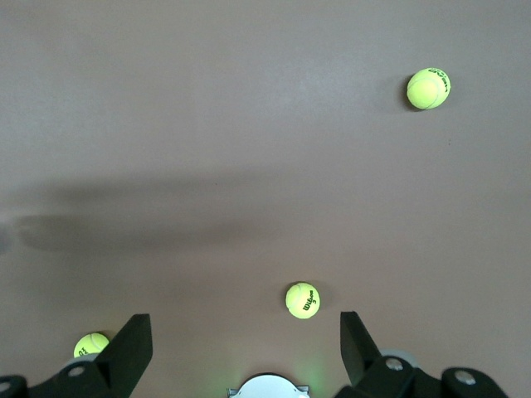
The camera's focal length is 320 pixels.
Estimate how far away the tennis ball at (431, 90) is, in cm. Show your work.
Physical span ≈ 6.6 cm
Edges: (414, 74), (443, 102)
Span in pixels = √((443 − 414)² + (102 − 74)²) = 40 px
Depth = focal length × physical span ÷ span in pixels = 320 × 6.6 ÷ 40 = 52.8 cm
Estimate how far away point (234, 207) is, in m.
0.637
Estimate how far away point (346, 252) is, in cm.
65.3
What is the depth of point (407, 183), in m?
0.617
